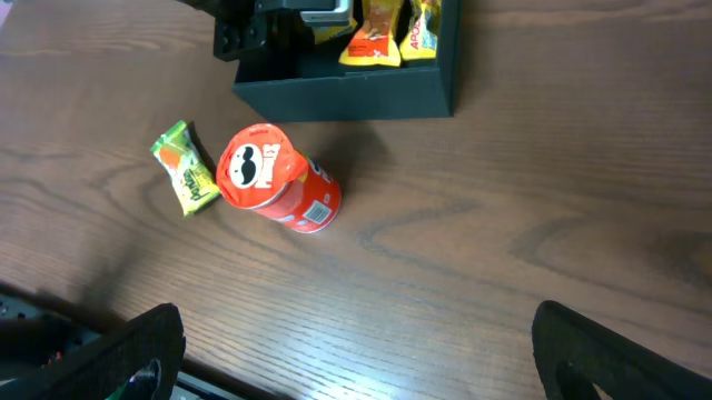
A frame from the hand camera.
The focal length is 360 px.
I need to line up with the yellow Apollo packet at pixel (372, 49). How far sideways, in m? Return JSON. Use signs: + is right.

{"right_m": 0.017}

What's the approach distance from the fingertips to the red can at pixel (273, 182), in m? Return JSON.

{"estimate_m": 0.181}

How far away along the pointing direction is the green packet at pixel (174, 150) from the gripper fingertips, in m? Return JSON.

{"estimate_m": 0.342}

